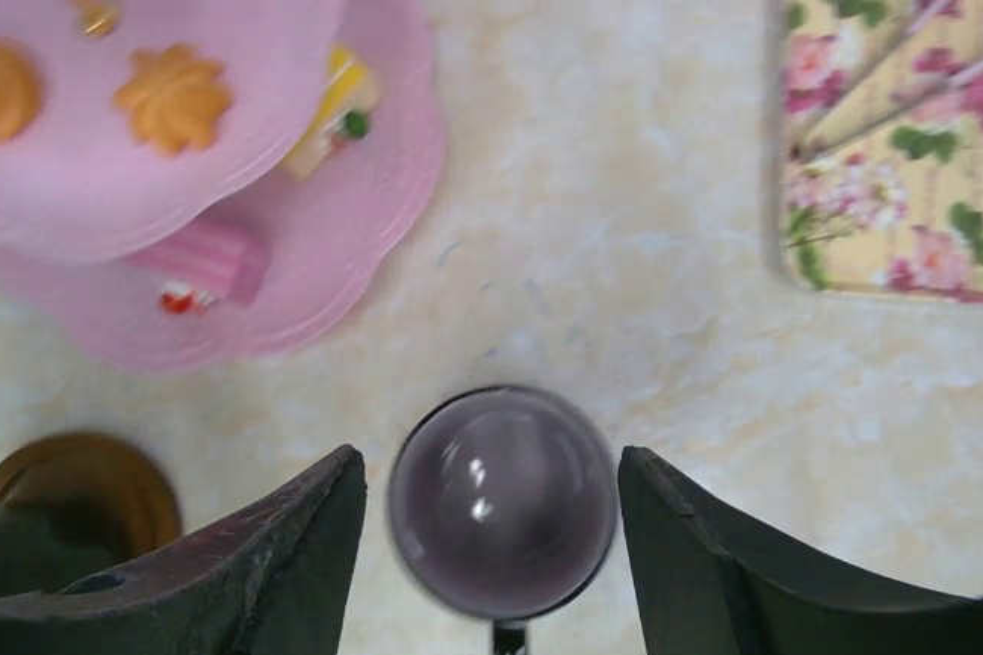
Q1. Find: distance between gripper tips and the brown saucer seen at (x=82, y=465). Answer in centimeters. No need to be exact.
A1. That's about 29 cm.

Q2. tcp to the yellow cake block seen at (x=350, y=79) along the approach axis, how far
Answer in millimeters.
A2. Roughly 245 mm.

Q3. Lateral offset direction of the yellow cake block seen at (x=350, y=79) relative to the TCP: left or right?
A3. Left, as far as I can tell.

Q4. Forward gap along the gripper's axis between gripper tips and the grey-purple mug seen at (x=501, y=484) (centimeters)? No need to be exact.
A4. Approx. 9 cm.

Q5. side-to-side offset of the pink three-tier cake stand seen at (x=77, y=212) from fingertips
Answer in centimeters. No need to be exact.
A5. Approximately 16 cm to the left.

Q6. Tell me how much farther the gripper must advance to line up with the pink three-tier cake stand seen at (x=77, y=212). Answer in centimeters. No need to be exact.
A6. Approximately 12 cm.

